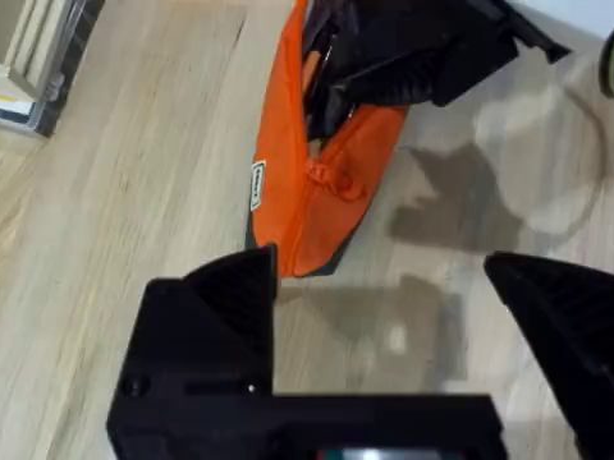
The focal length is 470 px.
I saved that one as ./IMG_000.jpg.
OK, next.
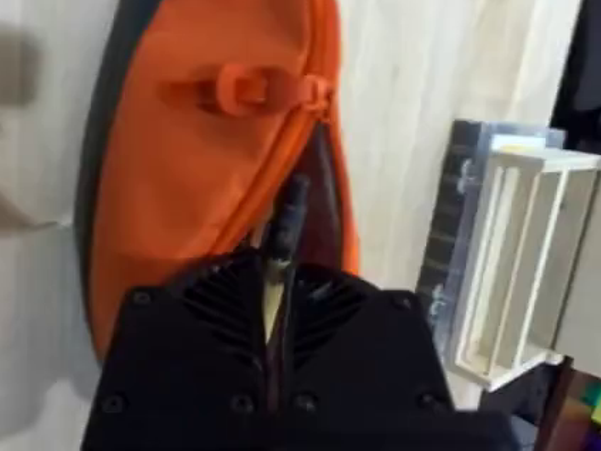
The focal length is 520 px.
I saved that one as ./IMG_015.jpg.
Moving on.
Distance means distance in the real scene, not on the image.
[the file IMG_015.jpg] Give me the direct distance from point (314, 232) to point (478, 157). 9.7 inches.
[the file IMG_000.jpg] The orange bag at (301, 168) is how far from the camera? 12.1 inches.
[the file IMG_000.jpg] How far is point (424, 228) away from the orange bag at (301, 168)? 5.6 inches.
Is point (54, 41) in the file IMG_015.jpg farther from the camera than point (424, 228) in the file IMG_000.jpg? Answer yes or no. No.
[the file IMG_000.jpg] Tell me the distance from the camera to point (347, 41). 10.7 inches.
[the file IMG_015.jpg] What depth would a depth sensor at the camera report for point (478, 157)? 16.1 inches.
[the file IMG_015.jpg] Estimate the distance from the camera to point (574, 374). 48.2 inches.
